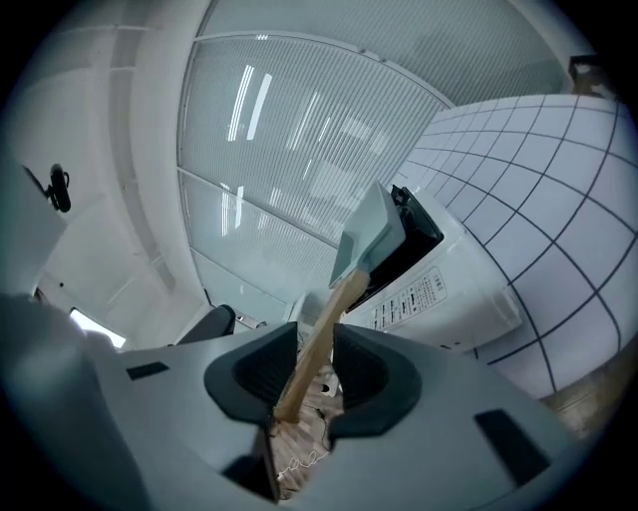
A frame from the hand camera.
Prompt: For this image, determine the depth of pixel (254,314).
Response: approximately 239.7 cm

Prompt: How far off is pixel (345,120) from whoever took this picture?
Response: approximately 58.5 cm

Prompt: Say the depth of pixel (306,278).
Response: approximately 139.5 cm

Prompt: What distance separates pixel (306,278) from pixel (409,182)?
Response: approximately 113.7 cm

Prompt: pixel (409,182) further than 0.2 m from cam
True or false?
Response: true

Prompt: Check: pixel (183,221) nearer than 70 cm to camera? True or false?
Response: false

